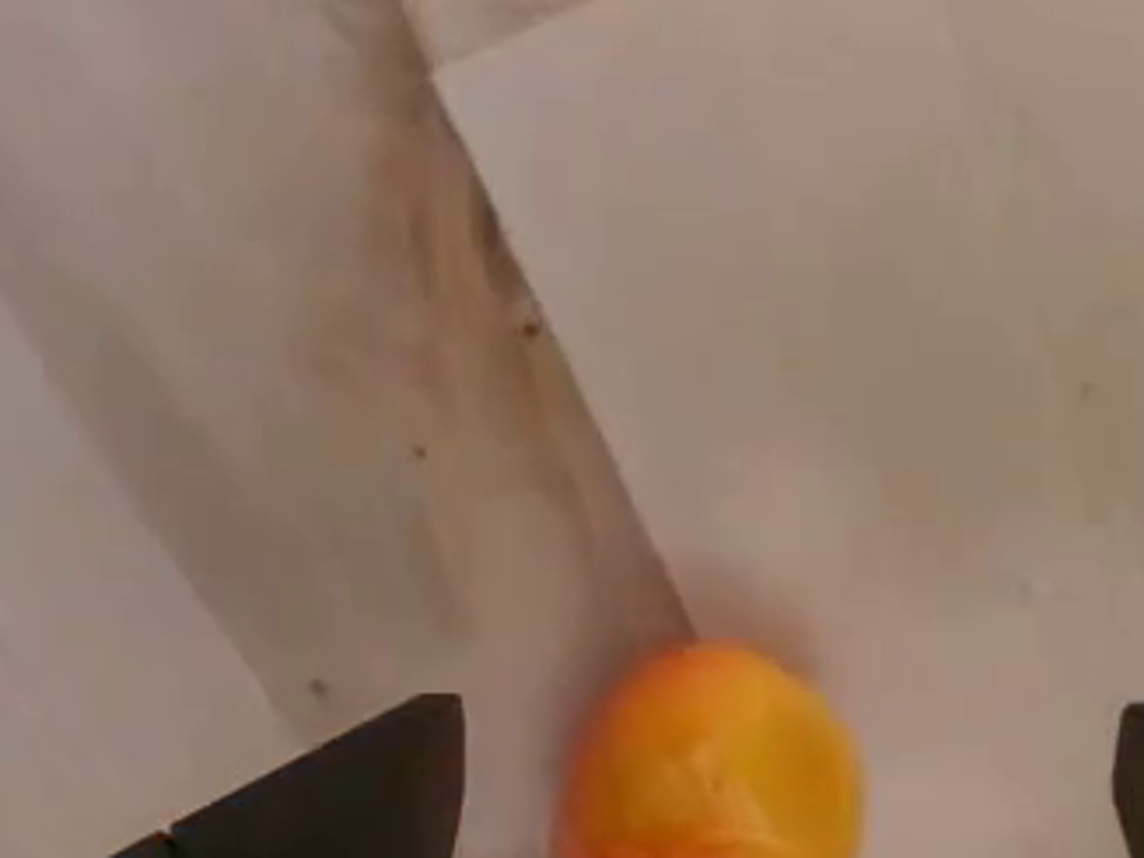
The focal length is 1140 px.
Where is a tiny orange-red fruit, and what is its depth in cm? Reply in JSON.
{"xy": [708, 824], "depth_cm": 11.4}
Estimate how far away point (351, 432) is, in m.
0.118
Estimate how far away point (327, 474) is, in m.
0.119
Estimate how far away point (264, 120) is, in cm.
10.6
